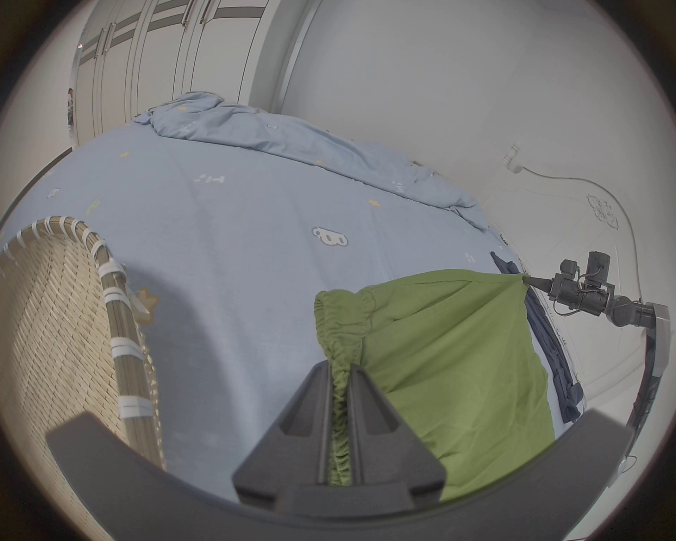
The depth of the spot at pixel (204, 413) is 8.5 cm.
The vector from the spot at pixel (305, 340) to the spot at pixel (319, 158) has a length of 44.7 cm.
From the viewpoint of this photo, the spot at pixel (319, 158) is 42.8 cm away.
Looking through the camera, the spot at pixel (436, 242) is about 38.5 cm away.
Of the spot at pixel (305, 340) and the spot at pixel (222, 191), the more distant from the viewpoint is the spot at pixel (222, 191).
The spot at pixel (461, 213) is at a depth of 68.6 cm.
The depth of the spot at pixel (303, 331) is 15.3 cm.
